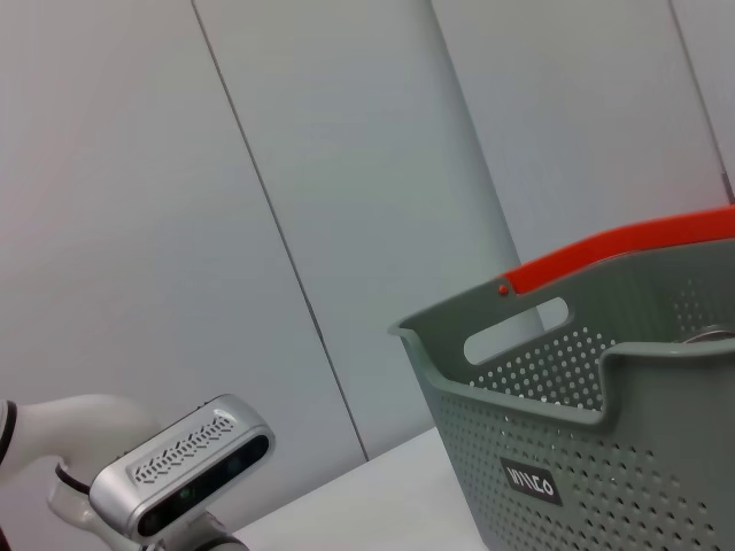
Of the surface at (680, 449) and the surface at (595, 202), the more remote from the camera is the surface at (595, 202).
The estimated depth of the surface at (334, 119) from the camera is 867 millimetres.
The depth of the surface at (113, 362) is 782 millimetres.
The range from the camera to the surface at (194, 207) is 810 millimetres.
The Euclidean distance from the surface at (595, 202) to the surface at (194, 207) measures 452 millimetres.
The surface at (67, 370) sits 768 millimetres from the camera.
